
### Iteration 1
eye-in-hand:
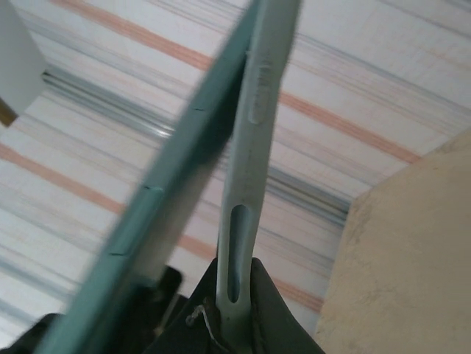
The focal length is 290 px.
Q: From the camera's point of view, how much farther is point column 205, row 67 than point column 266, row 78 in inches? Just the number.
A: 19.8
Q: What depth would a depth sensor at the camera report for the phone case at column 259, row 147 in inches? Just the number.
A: 2.9
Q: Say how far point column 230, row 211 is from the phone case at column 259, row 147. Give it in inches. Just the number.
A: 0.7
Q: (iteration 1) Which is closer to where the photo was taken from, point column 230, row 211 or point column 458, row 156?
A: point column 230, row 211

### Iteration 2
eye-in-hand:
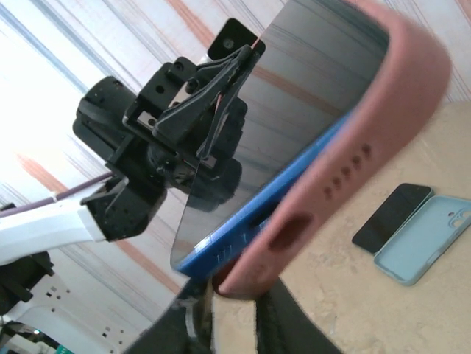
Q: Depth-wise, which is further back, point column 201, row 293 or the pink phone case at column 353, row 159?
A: point column 201, row 293
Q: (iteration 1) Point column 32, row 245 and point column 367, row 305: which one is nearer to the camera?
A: point column 367, row 305
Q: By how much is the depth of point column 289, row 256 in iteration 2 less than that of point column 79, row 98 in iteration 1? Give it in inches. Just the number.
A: 30.6
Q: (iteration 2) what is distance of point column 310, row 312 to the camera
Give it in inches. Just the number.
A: 18.6
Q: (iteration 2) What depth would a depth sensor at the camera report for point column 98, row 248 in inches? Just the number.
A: 30.2
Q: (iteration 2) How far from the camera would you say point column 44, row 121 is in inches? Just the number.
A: 27.0
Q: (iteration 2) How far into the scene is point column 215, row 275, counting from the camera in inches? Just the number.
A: 3.2
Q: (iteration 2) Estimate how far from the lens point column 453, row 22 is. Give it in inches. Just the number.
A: 19.1
